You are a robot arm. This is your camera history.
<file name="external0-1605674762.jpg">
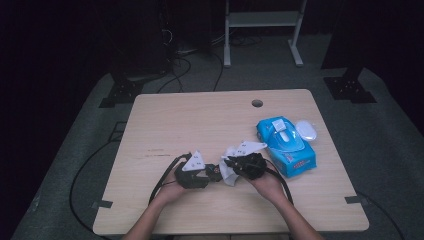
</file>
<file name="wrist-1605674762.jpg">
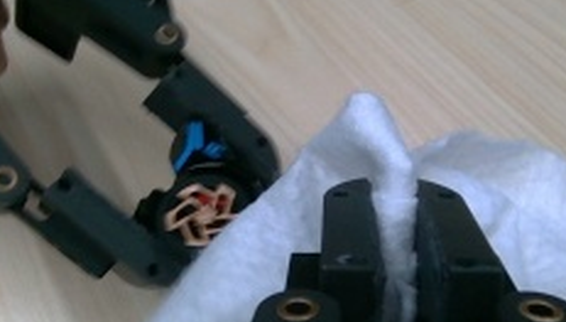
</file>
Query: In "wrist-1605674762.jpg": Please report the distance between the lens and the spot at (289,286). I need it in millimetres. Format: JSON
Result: {"answer_mm": 83}
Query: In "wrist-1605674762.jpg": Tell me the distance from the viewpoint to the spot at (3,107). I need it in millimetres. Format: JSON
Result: {"answer_mm": 234}
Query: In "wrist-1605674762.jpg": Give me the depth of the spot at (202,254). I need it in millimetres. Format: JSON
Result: {"answer_mm": 113}
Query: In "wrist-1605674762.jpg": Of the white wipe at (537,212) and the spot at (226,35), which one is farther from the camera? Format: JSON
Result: {"answer": "spot at (226,35)"}
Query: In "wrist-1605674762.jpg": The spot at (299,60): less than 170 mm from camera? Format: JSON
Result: {"answer": false}
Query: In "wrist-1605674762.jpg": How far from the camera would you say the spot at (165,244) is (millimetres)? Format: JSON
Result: {"answer_mm": 125}
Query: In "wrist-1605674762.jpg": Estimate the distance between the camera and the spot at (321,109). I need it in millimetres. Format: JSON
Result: {"answer_mm": 232}
